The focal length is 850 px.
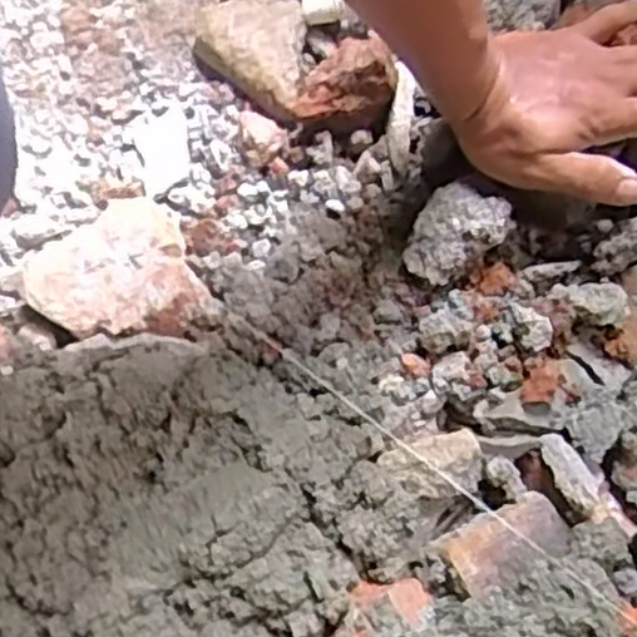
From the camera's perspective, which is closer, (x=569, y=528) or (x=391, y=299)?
(x=569, y=528)

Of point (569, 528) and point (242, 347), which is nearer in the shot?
point (569, 528)

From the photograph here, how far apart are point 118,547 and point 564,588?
8.90 inches

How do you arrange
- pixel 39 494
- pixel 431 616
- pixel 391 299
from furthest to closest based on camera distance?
pixel 391 299 > pixel 39 494 > pixel 431 616

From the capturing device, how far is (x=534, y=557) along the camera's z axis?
41.5 cm

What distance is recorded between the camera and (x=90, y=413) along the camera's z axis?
1.548 feet

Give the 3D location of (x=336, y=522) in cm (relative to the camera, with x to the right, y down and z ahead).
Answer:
(0.9, 10.6, 43.7)

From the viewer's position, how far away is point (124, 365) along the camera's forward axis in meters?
0.475

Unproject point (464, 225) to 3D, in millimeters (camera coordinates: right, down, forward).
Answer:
(84, -53, 490)

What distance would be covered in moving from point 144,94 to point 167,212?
92mm

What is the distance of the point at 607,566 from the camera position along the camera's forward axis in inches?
16.74

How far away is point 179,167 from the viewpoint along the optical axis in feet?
1.841

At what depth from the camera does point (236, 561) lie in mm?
418

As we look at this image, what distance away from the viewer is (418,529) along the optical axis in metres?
0.460

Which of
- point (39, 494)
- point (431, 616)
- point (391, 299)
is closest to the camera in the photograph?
point (431, 616)

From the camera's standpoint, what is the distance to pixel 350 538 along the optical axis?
426mm

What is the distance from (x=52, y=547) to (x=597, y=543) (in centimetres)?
28.3

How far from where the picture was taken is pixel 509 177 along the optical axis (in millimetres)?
479

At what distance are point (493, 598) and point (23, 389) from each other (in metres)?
0.275

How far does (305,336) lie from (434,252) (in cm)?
9.0

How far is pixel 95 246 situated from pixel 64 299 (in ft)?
0.120

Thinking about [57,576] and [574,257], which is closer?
[57,576]

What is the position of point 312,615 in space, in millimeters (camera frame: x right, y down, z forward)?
(-3, 145, 405)
